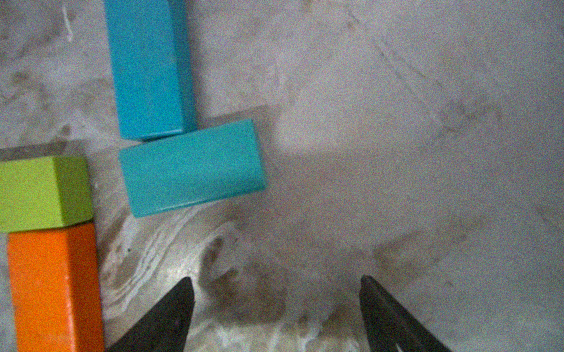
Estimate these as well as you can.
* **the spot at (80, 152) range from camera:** 10.0 centimetres
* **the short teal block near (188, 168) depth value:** 8.5 centimetres
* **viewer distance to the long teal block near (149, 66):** 8.3 centimetres
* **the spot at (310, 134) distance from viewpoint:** 9.6 centimetres
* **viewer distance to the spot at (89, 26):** 9.7 centimetres
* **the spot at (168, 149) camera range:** 8.4 centimetres
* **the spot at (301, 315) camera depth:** 10.1 centimetres
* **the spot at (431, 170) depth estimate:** 9.5 centimetres
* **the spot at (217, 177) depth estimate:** 8.4 centimetres
